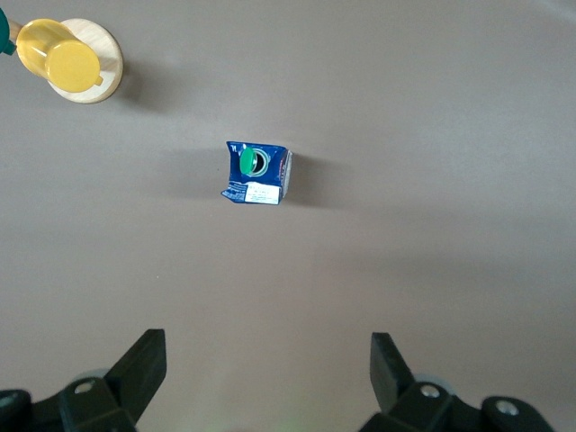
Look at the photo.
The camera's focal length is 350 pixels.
The real-world width of the yellow cup is close to 64 mm.
The yellow cup at 50,51 lies at a distance from the blue milk carton at 261,166 of about 293 mm.
The yellow cup sits 419 mm from the camera.
